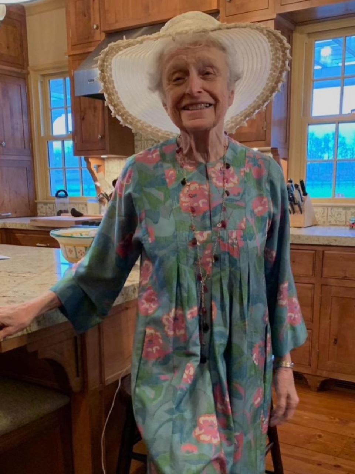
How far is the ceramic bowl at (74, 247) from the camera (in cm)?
134.4
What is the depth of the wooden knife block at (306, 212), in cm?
288.9
